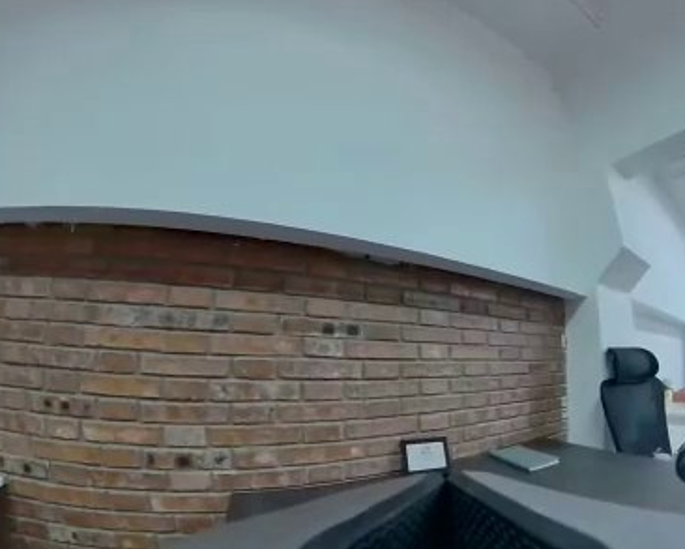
Input: How far from the camera would you say the dark table at x=584, y=471 is in millimetres? Leave out the unit.
Output: 475
Input: From the camera, how far is the spot at pixel x=393, y=195 in millimetres? Leave out the unit.
Output: 793
Input: Let me know the depth of the spot at pixel x=307, y=72. (in millimetres) Leave out the unit.
Output: 841
Input: Need the closer of the spot at pixel x=504, y=169 and the spot at pixel x=249, y=383 to the camera.
Output: spot at pixel x=249, y=383
Input: So how far away from us is the spot at pixel x=360, y=152 in this picture in millimetres? Leave out the unit.
Output: 804
